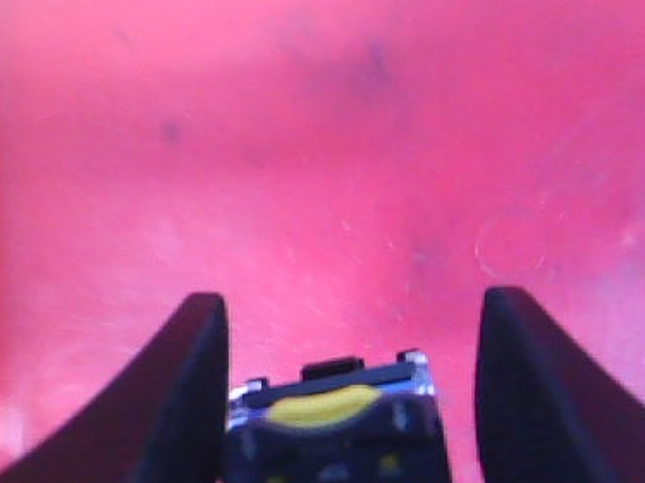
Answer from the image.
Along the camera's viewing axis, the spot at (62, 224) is 8 inches out.
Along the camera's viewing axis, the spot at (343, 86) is 8 inches out.
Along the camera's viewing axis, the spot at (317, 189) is 8 inches out.
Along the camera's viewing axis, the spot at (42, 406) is 8 inches out.
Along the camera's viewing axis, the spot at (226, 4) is 8 inches out.
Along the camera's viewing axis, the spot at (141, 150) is 8 inches out.
